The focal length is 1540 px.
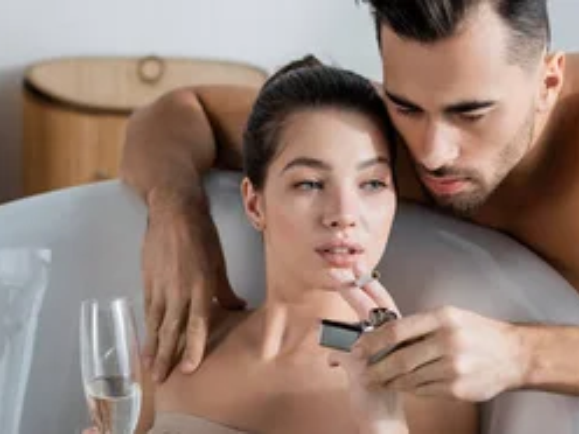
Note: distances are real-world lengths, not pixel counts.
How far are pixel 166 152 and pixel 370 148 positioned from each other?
448mm

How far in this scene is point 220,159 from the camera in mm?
1971

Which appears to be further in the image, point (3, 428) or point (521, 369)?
point (3, 428)

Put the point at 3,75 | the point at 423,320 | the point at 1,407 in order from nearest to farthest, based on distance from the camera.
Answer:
the point at 423,320
the point at 1,407
the point at 3,75

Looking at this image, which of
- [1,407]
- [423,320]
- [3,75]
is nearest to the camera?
[423,320]

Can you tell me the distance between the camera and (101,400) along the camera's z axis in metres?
1.45

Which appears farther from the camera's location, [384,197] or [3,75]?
[3,75]

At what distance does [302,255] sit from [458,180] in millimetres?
202

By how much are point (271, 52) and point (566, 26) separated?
1.82 feet

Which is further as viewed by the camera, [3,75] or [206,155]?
[3,75]

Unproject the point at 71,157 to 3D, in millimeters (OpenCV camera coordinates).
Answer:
(-389, -106, 2730)

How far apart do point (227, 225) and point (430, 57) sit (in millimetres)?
461

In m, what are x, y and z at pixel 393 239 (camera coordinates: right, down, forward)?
(0.12, 0.03, 1.78)

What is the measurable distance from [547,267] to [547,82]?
204 millimetres

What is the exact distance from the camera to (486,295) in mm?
1668

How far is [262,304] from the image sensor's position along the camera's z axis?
5.77 ft

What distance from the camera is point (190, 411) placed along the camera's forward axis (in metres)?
1.64

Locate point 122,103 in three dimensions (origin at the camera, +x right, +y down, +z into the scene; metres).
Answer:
(-0.29, -0.20, 2.71)

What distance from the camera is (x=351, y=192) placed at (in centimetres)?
149

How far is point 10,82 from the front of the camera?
2978 mm

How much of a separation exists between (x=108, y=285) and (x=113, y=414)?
18.7 inches

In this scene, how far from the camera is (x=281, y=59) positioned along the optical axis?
2.98 meters

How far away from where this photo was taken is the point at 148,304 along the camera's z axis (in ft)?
5.59
